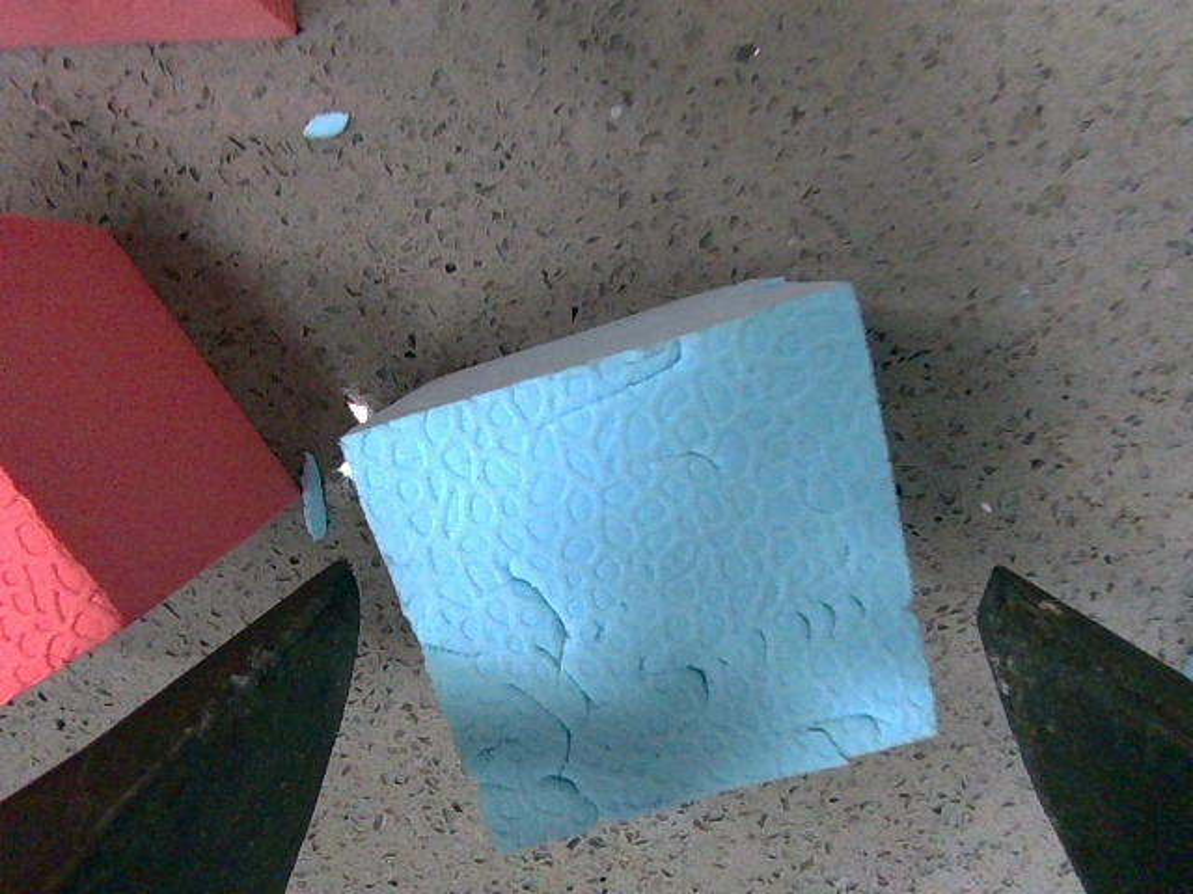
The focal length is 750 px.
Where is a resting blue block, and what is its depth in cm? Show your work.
Pixel: (636, 516)
Endpoints: (415, 628), (893, 496)
Apparent span = sqrt((893 - 415)**2 + (628 - 496)**2) = 496 px
Physical span ~ 5.7 cm
Distance = focal length * physical span / apparent span = 750 * 5.7 / 496 = 8.6 cm
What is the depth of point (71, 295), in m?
0.11
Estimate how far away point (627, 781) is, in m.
0.09
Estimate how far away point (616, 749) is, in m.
0.09
